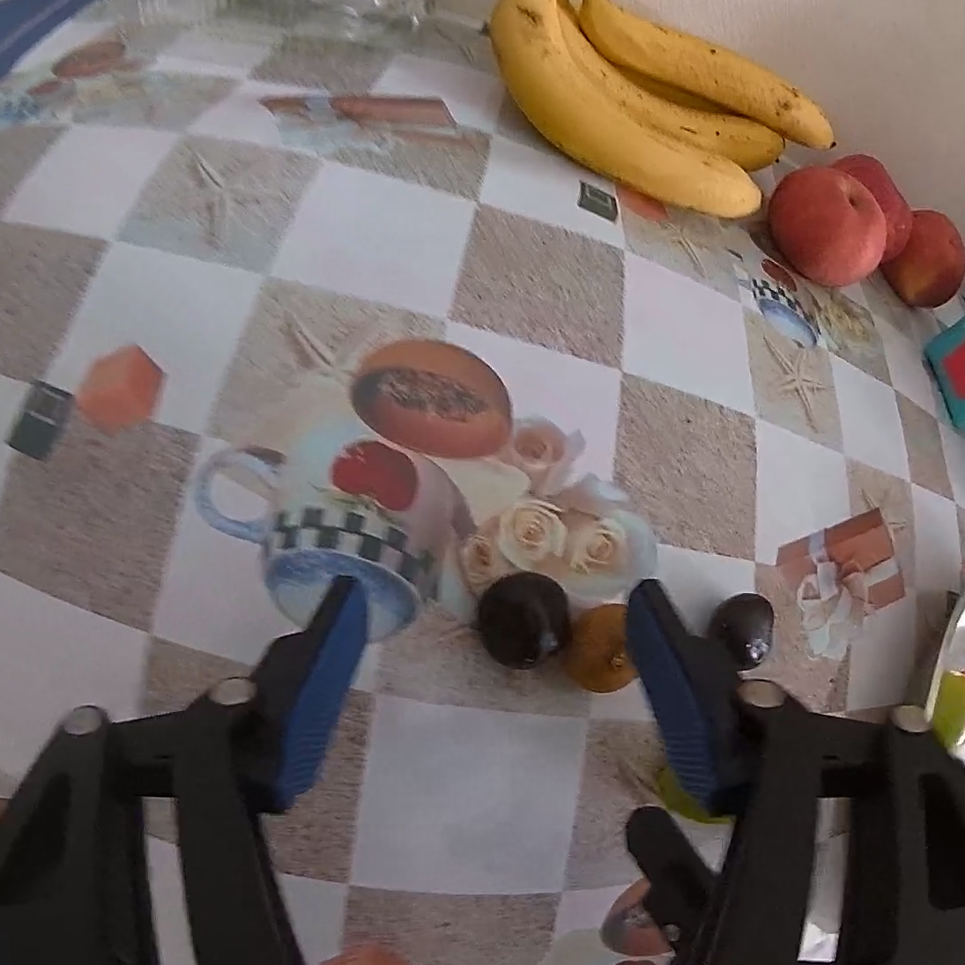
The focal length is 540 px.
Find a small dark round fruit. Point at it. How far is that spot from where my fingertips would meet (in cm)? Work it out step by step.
Where the fingertips would meet: at (490, 584), depth: about 13.1 cm
Small dark round fruit: at (523, 612), depth: about 13.9 cm
Forward = object depth - fingertip depth = 13.9 - 13.1 = 0.8 cm
Right of the fingertips: about 0.9 cm
Down from the fingertips: about 1.0 cm
Total distance = sqrt(forward^2 + right^2 + down^2) = sqrt(0.8^2 + 0.9^2 + 1.0^2) = 1.6 cm
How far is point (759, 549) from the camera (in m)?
0.19
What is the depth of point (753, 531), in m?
0.19
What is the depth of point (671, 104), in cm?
24.4
